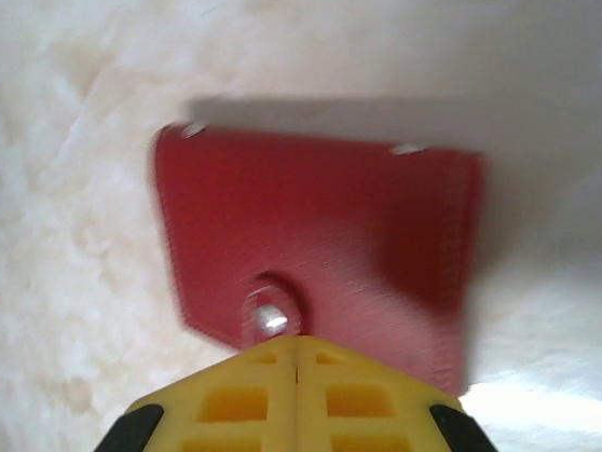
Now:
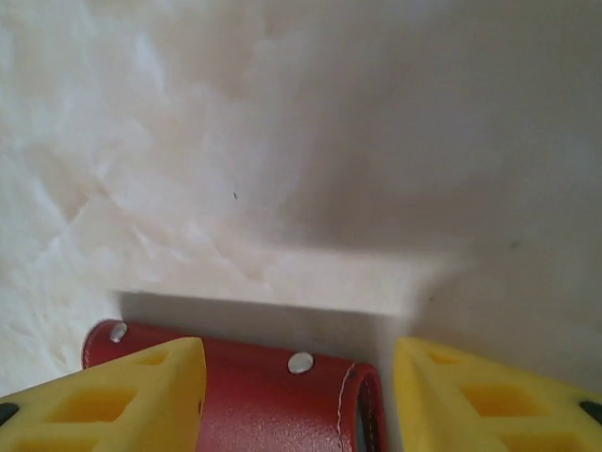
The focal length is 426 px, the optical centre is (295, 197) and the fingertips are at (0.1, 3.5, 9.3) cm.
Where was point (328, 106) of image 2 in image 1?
out of view
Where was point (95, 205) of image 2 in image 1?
[104, 74]
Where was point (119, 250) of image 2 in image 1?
[124, 108]
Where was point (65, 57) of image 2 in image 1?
out of view
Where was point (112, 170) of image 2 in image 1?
[116, 35]
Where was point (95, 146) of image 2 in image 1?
[103, 17]
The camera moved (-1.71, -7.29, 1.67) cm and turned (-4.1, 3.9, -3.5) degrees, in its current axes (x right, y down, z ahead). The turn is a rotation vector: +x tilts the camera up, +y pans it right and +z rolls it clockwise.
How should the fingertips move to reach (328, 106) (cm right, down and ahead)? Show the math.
Match in image 1: out of view, so can't triangulate
Depth: about 9.5 cm
Right of the camera = (x - centre x) * depth / focal length = (328 - 295) * 9.5 / 426 = 0.7 cm
Down from the camera = (y - centre y) * depth / focal length = (106 - 197) * 9.5 / 426 = -2.0 cm
Offset = (right, down, depth) - fingertips = (0.7, -2.0, 9.5) - (0.1, 3.5, 9.3) = (0.6, -5.5, 0.2) cm
Between the fingers? no
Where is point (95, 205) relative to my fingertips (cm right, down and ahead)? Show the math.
Match in image 1: (104, 74)
Lens distortion: small
With the camera's turn undone = (104, 74) rotated by (4.1, -3.9, 3.5) degrees = (72, 22)
Parallax in y = 22 - 205 = -183 px
Pixels from centre = 22 - 197 = -175 px
Depth = (focal length * move down - pixels from centre * move ahead) / parallax = (426 * (-7.29) - (-175) * 1.67) / (-183) = (-3105.54 - (-292.25)) / (-183) = -2813.29 / (-183) = 15.4 cm
Right of the camera = (x - centre x) * depth / focal length = (95 - 295) * 15.4 / 426 = -7.2 cm
Down from the camera = (y - centre y) * depth / focal length = (205 - 197) * 15.4 / 426 = 0.3 cm
Offset = (right, down, depth) - fingertips = (-7.2, 0.3, 15.4) - (0.1, 3.5, 9.3) = (-7.3, -3.2, 6.1) cm
Between the fingers? no
